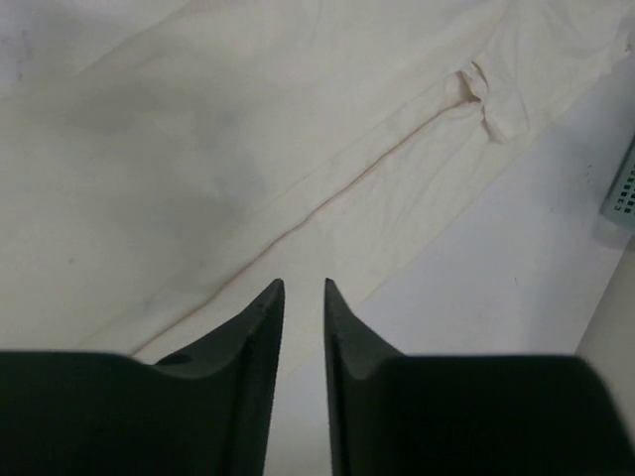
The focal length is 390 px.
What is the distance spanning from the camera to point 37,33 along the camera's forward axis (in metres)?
0.162

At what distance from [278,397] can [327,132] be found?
0.213 m

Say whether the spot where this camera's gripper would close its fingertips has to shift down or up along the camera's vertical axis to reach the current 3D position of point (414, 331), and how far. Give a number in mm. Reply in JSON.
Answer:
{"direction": "down", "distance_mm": 76}

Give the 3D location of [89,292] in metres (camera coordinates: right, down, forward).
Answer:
(-0.123, 0.027, 0.208)

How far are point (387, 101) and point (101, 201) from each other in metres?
0.197

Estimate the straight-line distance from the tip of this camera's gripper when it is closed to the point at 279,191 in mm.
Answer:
116

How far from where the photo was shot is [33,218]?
0.183 metres

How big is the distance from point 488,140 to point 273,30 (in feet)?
0.771

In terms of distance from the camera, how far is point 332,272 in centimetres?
30.4

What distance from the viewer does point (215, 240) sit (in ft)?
0.785

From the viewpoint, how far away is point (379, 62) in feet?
0.864

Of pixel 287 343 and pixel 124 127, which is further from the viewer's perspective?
pixel 287 343

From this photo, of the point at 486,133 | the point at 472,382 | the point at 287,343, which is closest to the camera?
the point at 472,382

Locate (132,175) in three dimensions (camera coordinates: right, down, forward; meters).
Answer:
(-0.096, -0.035, 0.201)

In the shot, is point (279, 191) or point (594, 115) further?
point (594, 115)

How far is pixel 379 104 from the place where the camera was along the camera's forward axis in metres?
0.275

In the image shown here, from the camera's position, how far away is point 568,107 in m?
0.422

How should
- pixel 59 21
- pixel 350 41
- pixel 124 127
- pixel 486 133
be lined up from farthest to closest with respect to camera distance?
pixel 486 133, pixel 350 41, pixel 124 127, pixel 59 21

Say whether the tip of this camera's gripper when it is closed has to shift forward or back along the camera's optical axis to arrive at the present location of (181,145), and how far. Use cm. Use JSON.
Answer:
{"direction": "forward", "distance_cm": 6.0}

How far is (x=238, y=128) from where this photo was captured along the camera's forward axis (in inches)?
8.81

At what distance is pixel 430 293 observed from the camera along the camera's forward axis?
0.392 m

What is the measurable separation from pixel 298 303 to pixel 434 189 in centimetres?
15.5

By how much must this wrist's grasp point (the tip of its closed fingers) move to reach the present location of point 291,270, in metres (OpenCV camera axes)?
(-0.013, 0.004, 0.131)

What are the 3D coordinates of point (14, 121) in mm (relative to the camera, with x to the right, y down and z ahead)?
(-131, -52, 167)

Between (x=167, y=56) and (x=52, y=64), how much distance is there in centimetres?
5.0

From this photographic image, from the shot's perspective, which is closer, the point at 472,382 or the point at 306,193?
the point at 472,382

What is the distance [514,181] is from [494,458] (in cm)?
43.7
